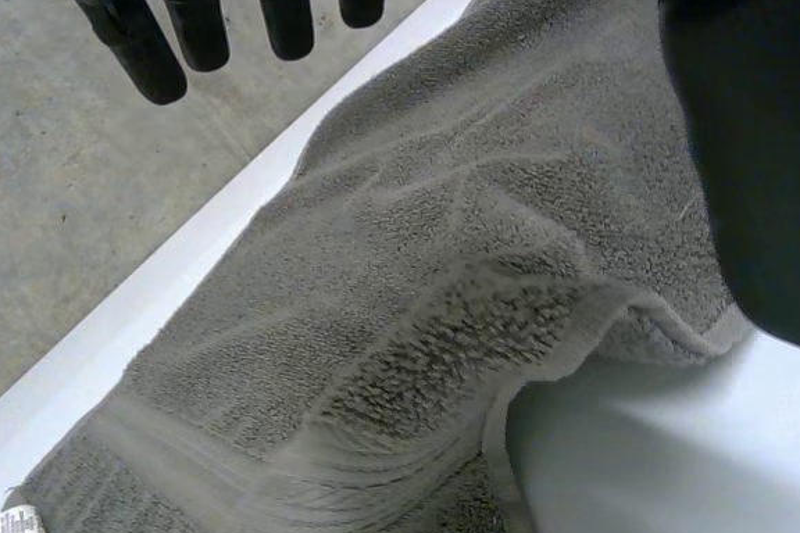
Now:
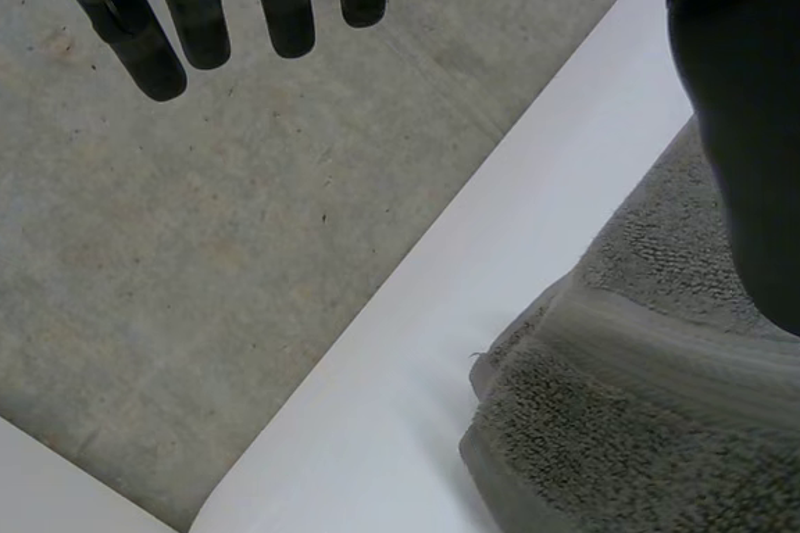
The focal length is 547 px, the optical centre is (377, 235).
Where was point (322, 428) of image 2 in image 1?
[30, 419]
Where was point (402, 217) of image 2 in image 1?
[145, 223]
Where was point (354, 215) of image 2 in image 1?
[96, 218]
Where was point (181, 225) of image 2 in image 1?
out of view
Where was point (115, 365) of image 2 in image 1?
out of view
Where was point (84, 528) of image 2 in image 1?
out of view
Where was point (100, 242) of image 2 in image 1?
out of view
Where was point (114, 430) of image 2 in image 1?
out of view
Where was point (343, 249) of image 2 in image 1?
[82, 249]
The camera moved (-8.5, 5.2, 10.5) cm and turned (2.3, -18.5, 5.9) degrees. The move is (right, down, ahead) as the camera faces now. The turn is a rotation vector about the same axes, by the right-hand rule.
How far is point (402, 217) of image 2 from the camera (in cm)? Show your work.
Match in image 1: (145, 223)
Lens distortion: small
Without the rotation = (145, 223) rotated by (-2.3, 18.5, -5.9) degrees = (335, 259)
Disparity in x = 335 − 402 = -67 px
Pixels from centre = 335 − 377 = -42 px
Depth = (focal length × move right − pixels from centre × move ahead) ÷ disparity = (547 × (-8.5) − (-42) × 10.5) ÷ (-67) = (-4649.5 − (-441)) ÷ (-67) = -4208.5 ÷ (-67) = 62.8 cm
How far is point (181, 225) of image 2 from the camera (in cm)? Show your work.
Match in image 1: out of view, so can't triangulate
Depth ≈ 56.8 cm
